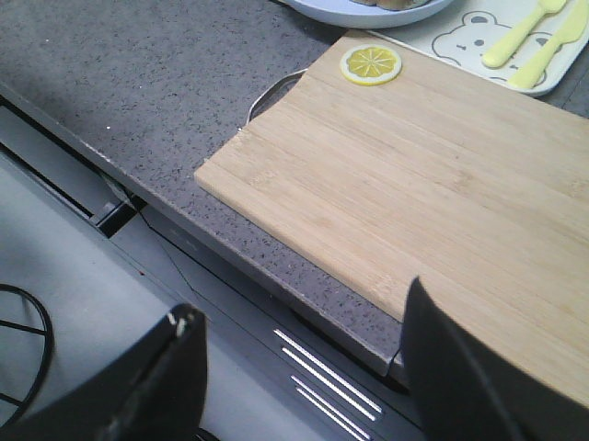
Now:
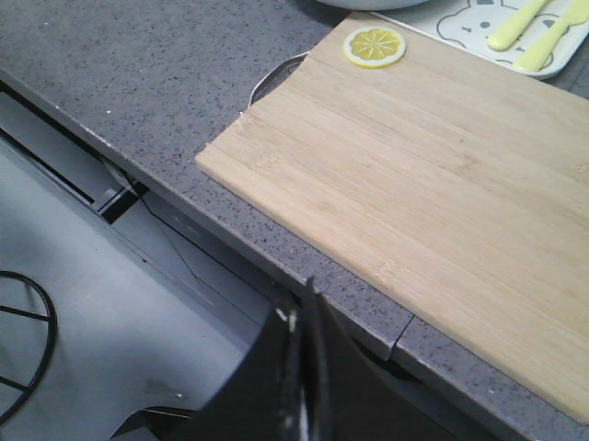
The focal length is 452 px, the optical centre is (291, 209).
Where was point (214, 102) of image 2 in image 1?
[213, 118]
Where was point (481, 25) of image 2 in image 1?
[476, 43]
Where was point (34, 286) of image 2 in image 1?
[31, 299]
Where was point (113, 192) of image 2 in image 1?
[112, 206]
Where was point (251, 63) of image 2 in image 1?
[250, 80]
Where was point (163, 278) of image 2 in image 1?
[160, 292]
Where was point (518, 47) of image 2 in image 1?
[512, 64]
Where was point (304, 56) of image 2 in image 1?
[301, 73]
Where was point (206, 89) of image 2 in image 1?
[205, 105]
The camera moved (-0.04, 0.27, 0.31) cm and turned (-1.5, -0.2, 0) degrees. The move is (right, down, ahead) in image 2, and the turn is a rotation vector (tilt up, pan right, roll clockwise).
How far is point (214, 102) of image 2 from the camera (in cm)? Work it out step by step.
Same point in image 1: (213, 118)
Lens distortion: small
Corrected for the turn = (213, 118) rotated by (1.5, 0.2, 0) degrees = (214, 106)
Shift in y = 106 - 102 = 4 px, too small to triangulate
Depth by eye ~ 43.9 cm
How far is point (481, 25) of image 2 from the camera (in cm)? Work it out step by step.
Same point in image 1: (476, 43)
Lens distortion: small
Corrected for the turn = (476, 43) rotated by (1.5, 0.2, 0) degrees = (480, 29)
Shift in y = 29 - 25 = 4 px, too small to triangulate
Depth by eye ~ 45.8 cm
